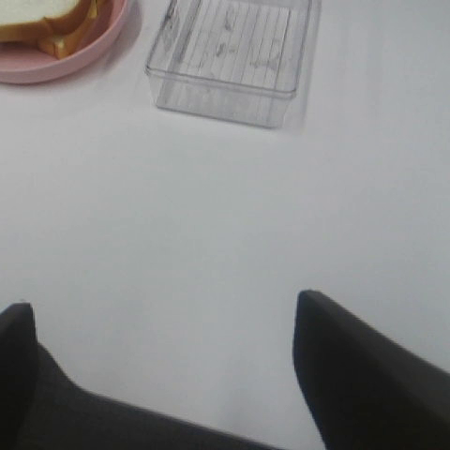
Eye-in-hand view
shift to point the jaws at the pink plate seen at column 17, row 63 ... 13.4 cm to the left, 3.9 cm up
distance, fingertips to the orange crust seen at column 65, row 23 ... 39.4 cm
fingers to the pink plate seen at column 17, row 63 forward along the gripper's axis ... 39.9 cm
